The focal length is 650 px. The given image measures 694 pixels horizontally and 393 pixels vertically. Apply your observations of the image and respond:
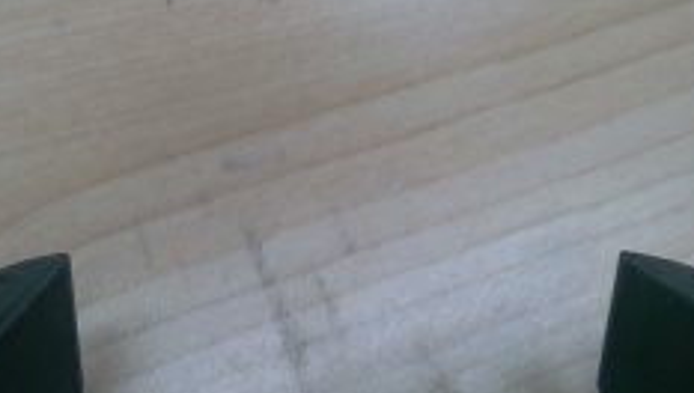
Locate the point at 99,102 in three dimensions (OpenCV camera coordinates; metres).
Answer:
(-0.055, -0.021, 0.141)

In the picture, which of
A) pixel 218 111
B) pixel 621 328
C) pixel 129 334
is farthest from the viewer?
pixel 218 111

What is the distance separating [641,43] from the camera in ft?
0.54

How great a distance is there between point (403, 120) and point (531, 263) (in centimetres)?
4.1

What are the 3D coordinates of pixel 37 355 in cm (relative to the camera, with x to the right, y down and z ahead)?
(-3.9, 2.0, 7.7)

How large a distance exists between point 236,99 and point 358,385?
68 mm

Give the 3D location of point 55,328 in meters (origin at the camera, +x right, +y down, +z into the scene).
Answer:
(-0.040, 0.018, 0.083)

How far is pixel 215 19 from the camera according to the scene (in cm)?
15.6

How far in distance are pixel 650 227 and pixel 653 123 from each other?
26 mm

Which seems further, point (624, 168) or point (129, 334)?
point (624, 168)

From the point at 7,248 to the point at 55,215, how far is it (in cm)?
1.1

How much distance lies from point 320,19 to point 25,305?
0.11 metres

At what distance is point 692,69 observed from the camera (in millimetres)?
162

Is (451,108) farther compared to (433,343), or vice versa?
(451,108)

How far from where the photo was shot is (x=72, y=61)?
0.476 ft

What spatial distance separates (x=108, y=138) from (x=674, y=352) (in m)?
0.11

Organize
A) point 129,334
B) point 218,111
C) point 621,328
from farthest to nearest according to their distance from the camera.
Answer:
point 218,111, point 129,334, point 621,328

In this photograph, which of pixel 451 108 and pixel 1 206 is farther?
pixel 451 108

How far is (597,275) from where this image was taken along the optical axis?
0.452ft

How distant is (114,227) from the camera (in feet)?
0.42

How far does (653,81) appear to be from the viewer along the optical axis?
0.523 feet

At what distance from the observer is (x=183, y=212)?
5.18 inches

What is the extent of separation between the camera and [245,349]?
0.12 m
